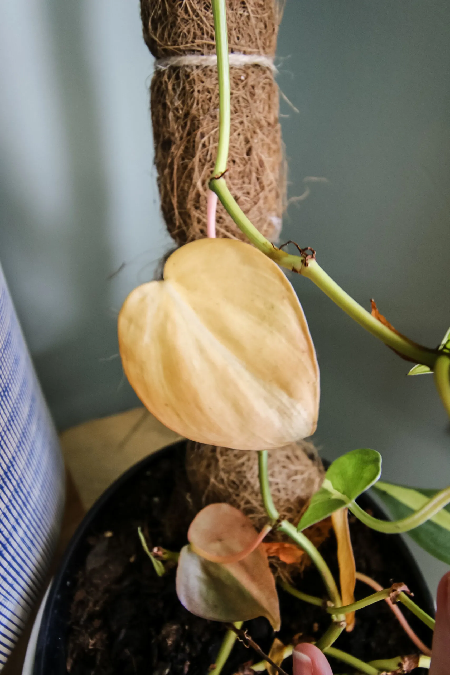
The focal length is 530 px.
1. how far away is the surface at [347, 203] from the camera in this shot
[m] Just the number.
0.32
2. What is the true 3D distance from the surface at [167, 319] to the white string at [212, 61] in m? Just the number.
0.13
3. Compare the depth of the heart-shaped leaf at [221, 348] and the browning leaf at [345, 562]. Which is farther?
browning leaf
4. Which one's further back, the white string or the green stem at [320, 281]?
white string
5. I need to know: is the small green leaf at [343, 484] nearer the camera than the surface at [2, 189] is? Yes or no?
Yes.
